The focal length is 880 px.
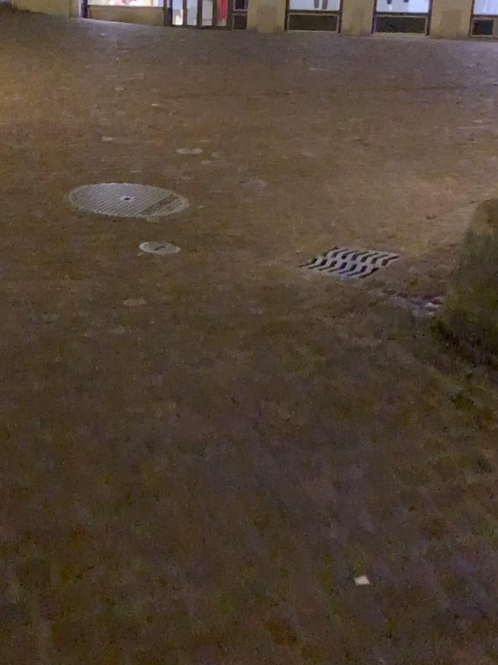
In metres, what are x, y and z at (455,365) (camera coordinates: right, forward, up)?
(0.75, 3.23, -0.12)

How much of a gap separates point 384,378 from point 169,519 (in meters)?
1.14

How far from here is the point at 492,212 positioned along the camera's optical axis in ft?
11.2

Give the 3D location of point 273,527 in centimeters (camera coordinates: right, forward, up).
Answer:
(6, 224, -50)

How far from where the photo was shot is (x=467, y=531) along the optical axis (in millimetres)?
2318

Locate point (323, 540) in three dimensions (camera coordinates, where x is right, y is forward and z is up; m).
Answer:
(0.18, 2.21, -0.52)

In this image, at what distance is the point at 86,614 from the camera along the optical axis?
185 centimetres

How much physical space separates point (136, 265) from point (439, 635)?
241 centimetres

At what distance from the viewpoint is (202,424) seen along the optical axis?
2677 millimetres

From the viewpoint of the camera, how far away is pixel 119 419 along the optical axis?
8.68 feet

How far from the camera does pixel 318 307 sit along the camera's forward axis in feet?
12.0

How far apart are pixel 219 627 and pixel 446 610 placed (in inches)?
21.0

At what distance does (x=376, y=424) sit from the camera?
279cm

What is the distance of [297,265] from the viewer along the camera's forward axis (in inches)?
164

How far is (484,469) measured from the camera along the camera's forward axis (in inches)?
103
